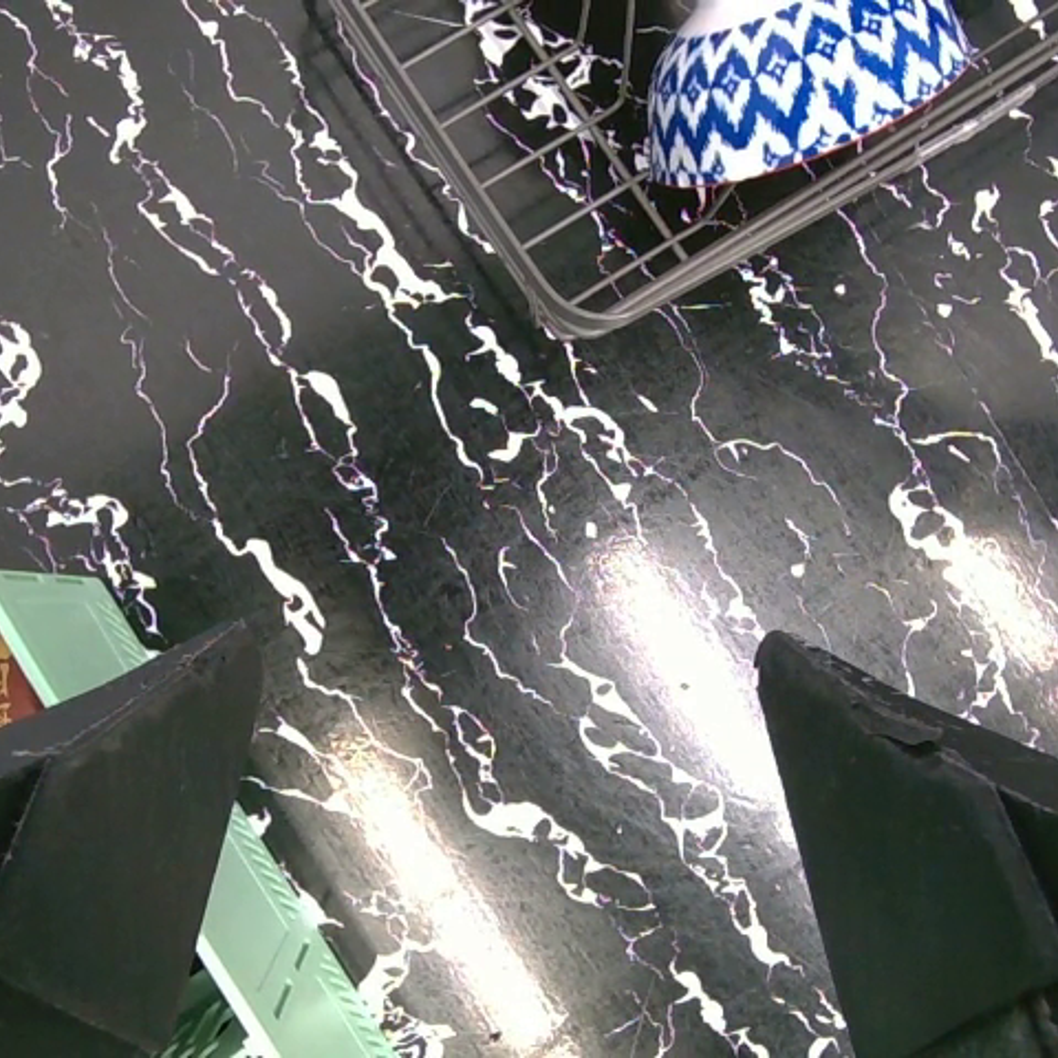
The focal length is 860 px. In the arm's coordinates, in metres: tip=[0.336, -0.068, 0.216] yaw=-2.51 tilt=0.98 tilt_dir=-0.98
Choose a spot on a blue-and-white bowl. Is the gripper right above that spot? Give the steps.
Blue-and-white bowl: pixel (768, 82)
Where the gripper would land: (478, 642)
Gap right in the image ~ 0.086 m
Gap up in the image ~ 0.180 m
Image right, in the arm's axes = (cos(yaw), sin(yaw)) = (cos(-2.51), sin(-2.51)) = (-0.807, -0.590)
Image up, in the arm's axes = (-sin(yaw), cos(yaw)) = (0.590, -0.807)
Move = gap right * image right + gap up * image up = 0.086 * (-0.807, -0.590) + 0.180 * (0.590, -0.807) = (0.037, -0.196) m
Target = tip + move = (0.336, -0.068) + (0.037, -0.196) = (0.373, -0.264) m
Length of the move = sqrt(0.037**2 + (-0.196)**2) = 0.199 m
Lined up (within 0.02 m)? 0.199 >= 0.02, so no
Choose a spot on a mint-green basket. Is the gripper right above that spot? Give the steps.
Mint-green basket: pixel (296, 1008)
Where the gripper would land: (478, 642)
Gap right in the image ~ -0.058 m
Gap up in the image ~ -0.120 m
Image right, in the arm's axes = (cos(yaw), sin(yaw)) = (cos(-2.51), sin(-2.51)) = (-0.807, -0.590)
Image up, in the arm's axes = (-sin(yaw), cos(yaw)) = (0.590, -0.807)
Move = gap right * image right + gap up * image up = -0.058 * (-0.807, -0.590) + (-0.120) * (0.590, -0.807) = (-0.024, 0.131) m
Target = tip + move = (0.336, -0.068) + (-0.024, 0.131) = (0.312, 0.063) m
Length of the move = sqrt((-0.024)**2 + 0.131**2) = 0.133 m
Lined up (within 0.02 m)? 0.133 >= 0.02, so no
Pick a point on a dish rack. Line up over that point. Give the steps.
Dish rack: pixel (571, 67)
Where the gripper would land: (478, 642)
Gap right in the image ~ 0.035 m
Gap up in the image ~ 0.252 m
Image right, in the arm's axes = (cos(yaw), sin(yaw)) = (cos(-2.51), sin(-2.51)) = (-0.807, -0.590)
Image up, in the arm's axes = (-sin(yaw), cos(yaw)) = (0.590, -0.807)
Move = gap right * image right + gap up * image up = 0.035 * (-0.807, -0.590) + 0.252 * (0.590, -0.807) = (0.120, -0.224) m
Target = tip + move = (0.336, -0.068) + (0.120, -0.224) = (0.456, -0.292) m
Length of the move = sqrt(0.120**2 + (-0.224)**2) = 0.254 m
Lined up before moving (within 0.02 m)? 0.254 >= 0.02, so no
